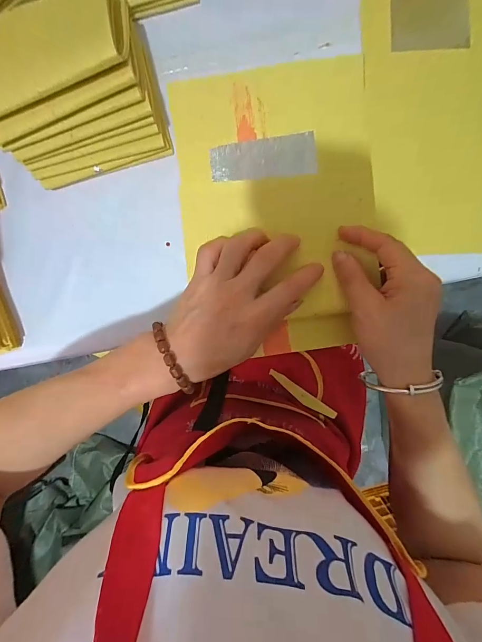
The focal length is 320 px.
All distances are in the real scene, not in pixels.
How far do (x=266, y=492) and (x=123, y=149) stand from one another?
1.262ft

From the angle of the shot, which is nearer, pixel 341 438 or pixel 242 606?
pixel 242 606

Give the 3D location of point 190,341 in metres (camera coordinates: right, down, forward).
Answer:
(-0.037, 0.015, 0.230)

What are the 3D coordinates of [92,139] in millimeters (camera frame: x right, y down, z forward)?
(-163, -199, 346)

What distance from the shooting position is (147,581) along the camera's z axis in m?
0.157

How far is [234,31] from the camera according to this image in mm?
419

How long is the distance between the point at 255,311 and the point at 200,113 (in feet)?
0.549

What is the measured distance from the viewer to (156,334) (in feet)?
0.768

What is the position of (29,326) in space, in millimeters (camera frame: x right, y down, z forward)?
(-276, 7, 413)

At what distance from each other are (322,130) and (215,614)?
1.047 ft

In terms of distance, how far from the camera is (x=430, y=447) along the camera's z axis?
0.242m

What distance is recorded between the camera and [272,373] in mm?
470

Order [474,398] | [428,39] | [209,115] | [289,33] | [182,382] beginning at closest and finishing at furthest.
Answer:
[182,382] → [209,115] → [428,39] → [289,33] → [474,398]

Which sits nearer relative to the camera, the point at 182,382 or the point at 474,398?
the point at 182,382

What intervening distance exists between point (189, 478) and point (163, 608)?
0.069m

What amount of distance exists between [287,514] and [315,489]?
0.037 metres

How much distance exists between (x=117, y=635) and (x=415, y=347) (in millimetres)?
227

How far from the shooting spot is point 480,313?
4.126ft

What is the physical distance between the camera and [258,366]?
519 mm

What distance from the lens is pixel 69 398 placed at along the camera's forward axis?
9.11 inches

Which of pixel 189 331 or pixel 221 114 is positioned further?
pixel 221 114

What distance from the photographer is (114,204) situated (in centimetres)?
40.9

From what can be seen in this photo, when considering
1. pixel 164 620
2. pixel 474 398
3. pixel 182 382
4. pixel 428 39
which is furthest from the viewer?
pixel 474 398
